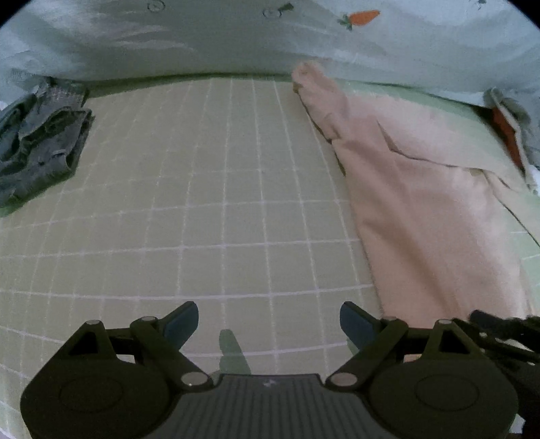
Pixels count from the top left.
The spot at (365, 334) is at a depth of 9.6 cm.
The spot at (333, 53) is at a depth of 37.5 cm.
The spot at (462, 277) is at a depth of 20.4 cm.
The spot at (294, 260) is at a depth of 21.4 cm.
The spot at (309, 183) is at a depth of 26.6 cm.
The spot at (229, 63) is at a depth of 39.9 cm.
